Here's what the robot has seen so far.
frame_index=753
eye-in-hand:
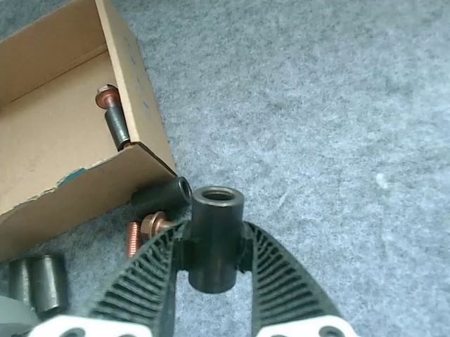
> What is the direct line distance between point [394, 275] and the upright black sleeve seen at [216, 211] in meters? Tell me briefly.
Approximately 0.106 m.
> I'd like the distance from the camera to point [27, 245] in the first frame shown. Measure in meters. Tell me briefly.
Depth: 0.216 m.
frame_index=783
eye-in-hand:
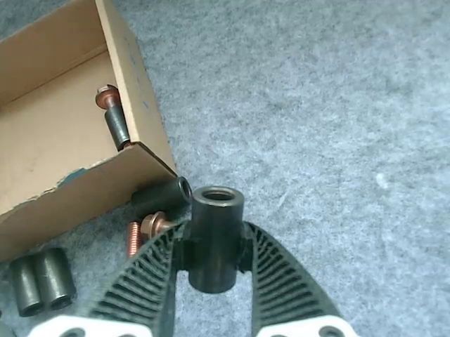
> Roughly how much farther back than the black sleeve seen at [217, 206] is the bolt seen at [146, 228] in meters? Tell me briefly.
Estimated 0.085 m.
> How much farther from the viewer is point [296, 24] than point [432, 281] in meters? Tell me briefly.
My estimate is 0.085 m.
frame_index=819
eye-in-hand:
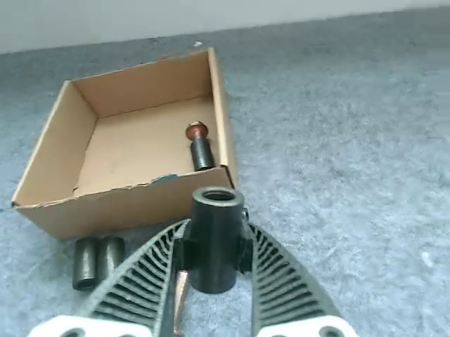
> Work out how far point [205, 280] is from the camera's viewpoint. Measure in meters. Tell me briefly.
I'd estimate 0.109 m.
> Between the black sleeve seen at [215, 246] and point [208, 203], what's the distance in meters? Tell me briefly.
Looks like 0.015 m.
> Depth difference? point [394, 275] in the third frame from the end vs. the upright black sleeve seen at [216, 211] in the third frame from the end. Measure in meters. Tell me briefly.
Point [394, 275] in the third frame from the end is 0.053 m farther back.
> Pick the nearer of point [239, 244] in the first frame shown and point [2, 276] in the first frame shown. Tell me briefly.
Point [239, 244] in the first frame shown is closer to the camera.
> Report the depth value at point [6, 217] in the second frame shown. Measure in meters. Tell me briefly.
About 0.176 m from the camera.
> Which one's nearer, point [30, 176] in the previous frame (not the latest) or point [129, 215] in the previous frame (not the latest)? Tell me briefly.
Point [129, 215] in the previous frame (not the latest) is nearer.
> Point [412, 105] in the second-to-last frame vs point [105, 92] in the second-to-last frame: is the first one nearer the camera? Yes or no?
yes
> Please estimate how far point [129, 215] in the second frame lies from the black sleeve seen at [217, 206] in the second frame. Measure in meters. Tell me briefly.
~0.128 m
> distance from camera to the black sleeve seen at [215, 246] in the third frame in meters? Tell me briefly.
That's 0.104 m.
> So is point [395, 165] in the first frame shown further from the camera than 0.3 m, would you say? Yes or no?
no
